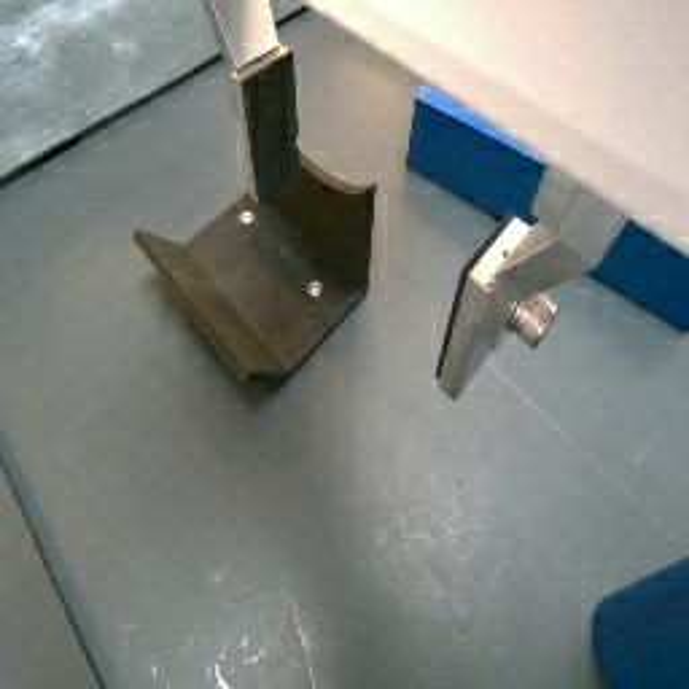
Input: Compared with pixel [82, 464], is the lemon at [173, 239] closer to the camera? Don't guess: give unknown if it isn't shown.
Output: unknown
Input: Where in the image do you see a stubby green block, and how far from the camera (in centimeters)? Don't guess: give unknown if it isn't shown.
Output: unknown
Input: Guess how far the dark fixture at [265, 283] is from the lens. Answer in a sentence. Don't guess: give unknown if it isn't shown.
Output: The dark fixture at [265, 283] is at a depth of 29.9 cm.
